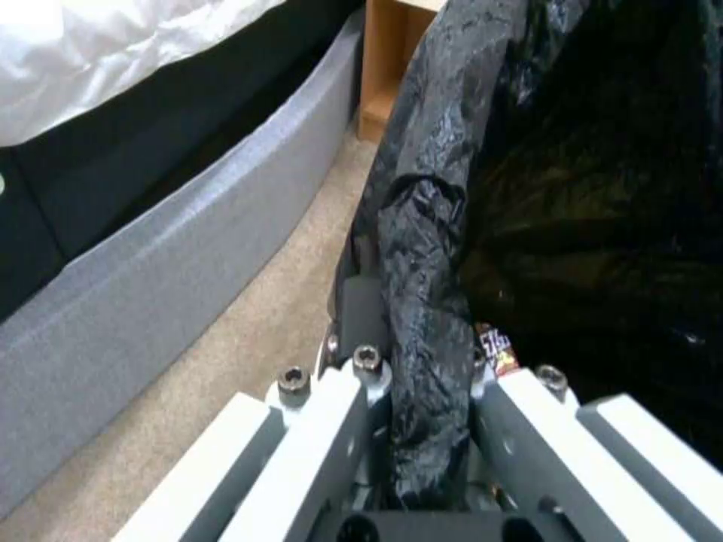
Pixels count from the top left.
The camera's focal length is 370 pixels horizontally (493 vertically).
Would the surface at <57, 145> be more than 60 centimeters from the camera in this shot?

No.

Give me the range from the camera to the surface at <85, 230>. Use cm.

About 41 centimeters.

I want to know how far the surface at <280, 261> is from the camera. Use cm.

About 71 centimeters.

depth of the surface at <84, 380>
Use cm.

About 45 centimeters.

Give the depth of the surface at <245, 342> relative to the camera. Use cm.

About 60 centimeters.

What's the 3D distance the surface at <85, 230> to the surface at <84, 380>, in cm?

About 14 centimeters.

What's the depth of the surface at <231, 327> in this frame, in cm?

About 62 centimeters.

